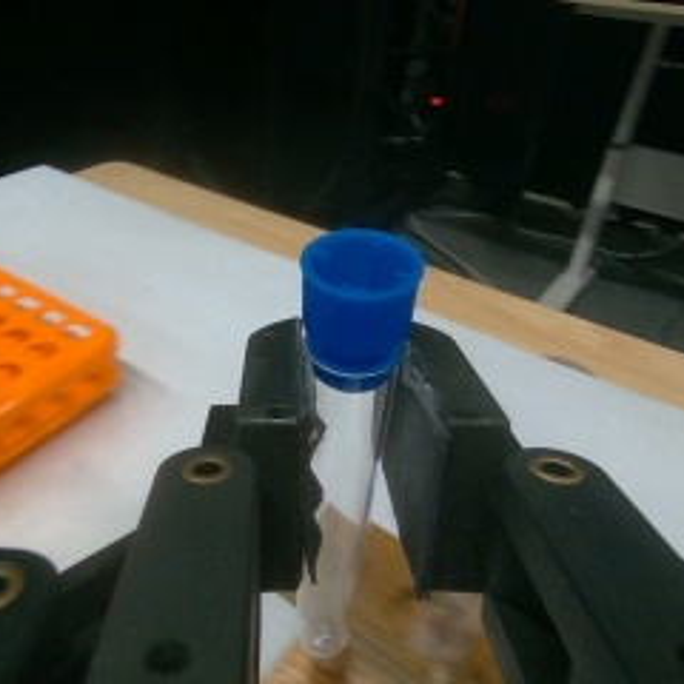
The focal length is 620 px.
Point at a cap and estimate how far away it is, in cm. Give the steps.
Location: (363, 263)
Endpoints: (361, 229), (361, 389)
Span in pixels = 389 - 229 = 160 px
Physical span: about 2.0 cm
Distance = focal length * physical span / span in pixels = 620 * 2.0 / 160 = 7.8 cm
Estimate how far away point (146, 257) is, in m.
0.505
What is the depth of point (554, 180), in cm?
201.1
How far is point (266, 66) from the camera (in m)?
1.483
